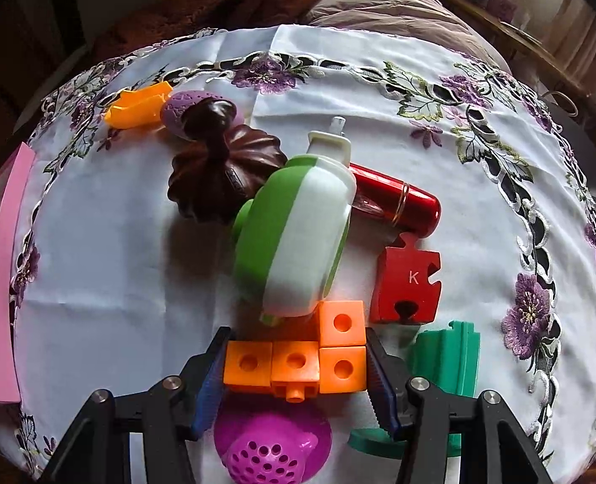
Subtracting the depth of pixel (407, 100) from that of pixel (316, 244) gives -10.4 cm.
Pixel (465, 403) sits 6.1 cm from the camera.
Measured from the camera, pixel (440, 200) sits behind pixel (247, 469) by 8.9 cm.
